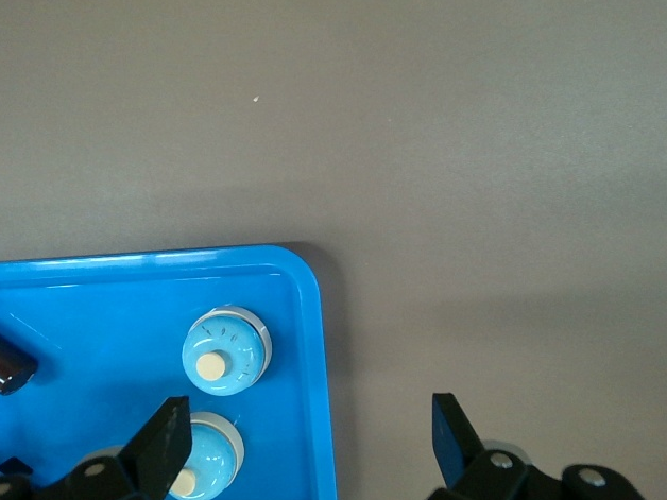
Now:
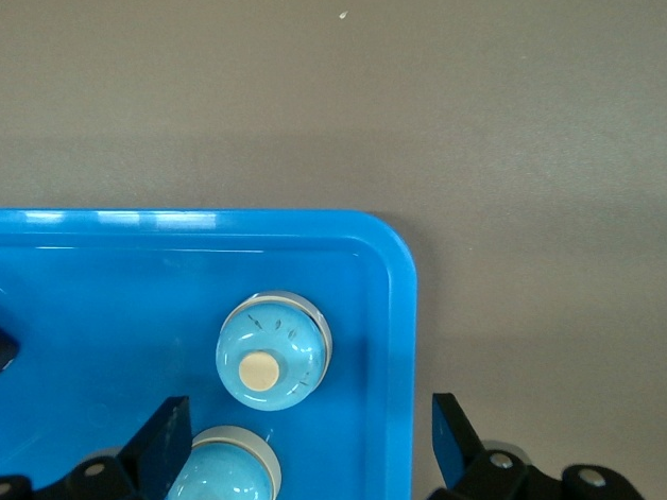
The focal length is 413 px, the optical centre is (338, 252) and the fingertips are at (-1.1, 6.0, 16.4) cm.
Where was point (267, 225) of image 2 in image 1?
[210, 260]
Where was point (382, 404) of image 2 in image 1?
[306, 382]
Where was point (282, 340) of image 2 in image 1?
[226, 343]
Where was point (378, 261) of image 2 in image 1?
[291, 279]
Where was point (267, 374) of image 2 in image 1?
[216, 368]
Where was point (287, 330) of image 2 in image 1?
[230, 335]
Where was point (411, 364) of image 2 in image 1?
[322, 352]
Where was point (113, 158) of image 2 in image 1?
[97, 216]
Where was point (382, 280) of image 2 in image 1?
[296, 293]
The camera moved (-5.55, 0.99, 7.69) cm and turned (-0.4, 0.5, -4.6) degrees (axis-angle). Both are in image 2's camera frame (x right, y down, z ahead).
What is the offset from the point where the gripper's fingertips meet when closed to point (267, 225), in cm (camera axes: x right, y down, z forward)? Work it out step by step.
Match in image 1: (210, 260)
Lens distortion: small
Corrected for the turn = (210, 260) rotated by (0.4, -0.5, 4.6) degrees = (206, 247)
Shift in x = 206 − 267 = -61 px
Pixels from centre = 206 − 338 = -132 px
Depth = (focal length × move right − pixels from centre × move ahead) ÷ shift = (413 × (-5.55) − (-132) × 7.69) ÷ (-61) = (-2292.15 − (-1015.08)) ÷ (-61) = -1277.07 ÷ (-61) = 20.9 cm
Right of the camera = (x − centre x) × depth ÷ focal length = (267 − 338) × 20.9 ÷ 413 = -3.6 cm
Down from the camera = (y − centre y) × depth ÷ focal length = (225 − 252) × 20.9 ÷ 413 = -1.4 cm
From the fingertips = (right, down, depth) − fingertips = (-3.6, -1.4, 20.9) − (-1.1, 6.0, 16.4) = (-2.5, -7.4, 4.5) cm
Between the fingers? no
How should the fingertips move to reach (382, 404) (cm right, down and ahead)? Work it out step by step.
Match in image 1: (306, 382)
Lens distortion: small
Corrected for the turn = (306, 382) rotated by (0.4, -0.5, 4.6) degrees = (292, 376)
Shift in x = 292 − 382 = -90 px
Pixels from centre = 292 − 338 = -46 px
Depth = (focal length × move right − pixels from centre × move ahead) ÷ shift = (413 × (-5.55) − (-46) × 7.69) ÷ (-90) = (-2292.15 − (-353.74)) ÷ (-90) = -1938.41 ÷ (-90) = 21.5 cm
Right of the camera = (x − centre x) × depth ÷ focal length = (382 − 338) × 21.5 ÷ 413 = 2.3 cm
Down from the camera = (y − centre y) × depth ÷ focal length = (404 − 252) × 21.5 ÷ 413 = 7.9 cm
From the fingertips = (right, down, depth) − fingertips = (2.3, 7.9, 21.5) − (-1.1, 6.0, 16.4) = (3.4, 1.9, 5.1) cm
Between the fingers? no
